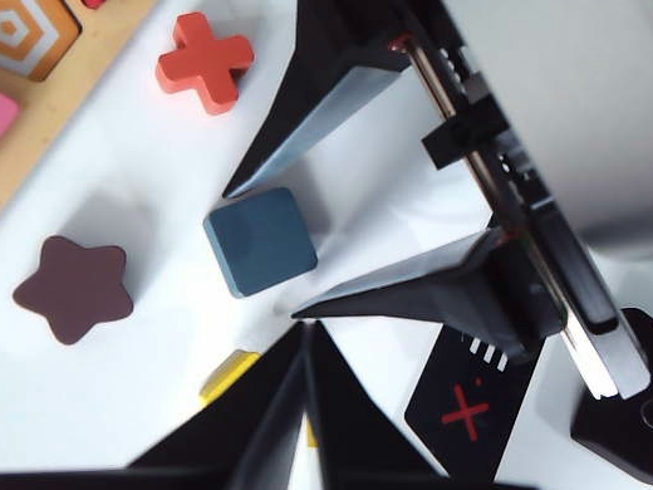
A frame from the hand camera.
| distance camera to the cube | 22.1 cm |
